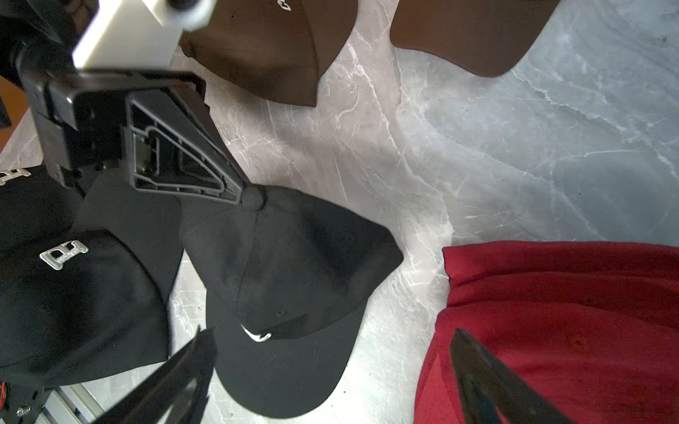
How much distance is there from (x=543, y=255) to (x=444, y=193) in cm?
10.0

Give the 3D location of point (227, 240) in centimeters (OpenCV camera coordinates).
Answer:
(-7.7, 2.3, 17.5)

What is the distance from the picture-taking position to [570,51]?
254mm

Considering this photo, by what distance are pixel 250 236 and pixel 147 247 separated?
21.1 centimetres

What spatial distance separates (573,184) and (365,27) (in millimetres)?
290

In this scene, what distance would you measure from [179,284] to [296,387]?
185 millimetres

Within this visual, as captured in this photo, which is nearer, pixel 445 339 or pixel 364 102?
pixel 445 339

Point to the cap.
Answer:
(286, 256)

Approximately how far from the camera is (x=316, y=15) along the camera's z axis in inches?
11.86

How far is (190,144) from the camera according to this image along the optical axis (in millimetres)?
149

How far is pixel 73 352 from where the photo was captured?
241 mm

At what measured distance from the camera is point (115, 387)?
0.964 feet

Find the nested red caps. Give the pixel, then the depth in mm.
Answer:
(550, 312), 136 mm

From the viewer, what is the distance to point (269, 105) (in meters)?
0.324

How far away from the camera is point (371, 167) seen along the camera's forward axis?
0.277 metres

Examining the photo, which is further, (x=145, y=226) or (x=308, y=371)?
(x=145, y=226)

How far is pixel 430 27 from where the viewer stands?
26.1 centimetres

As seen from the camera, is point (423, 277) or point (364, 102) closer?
point (423, 277)

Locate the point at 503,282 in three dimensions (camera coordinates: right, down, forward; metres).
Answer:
(0.130, 0.053, 0.180)
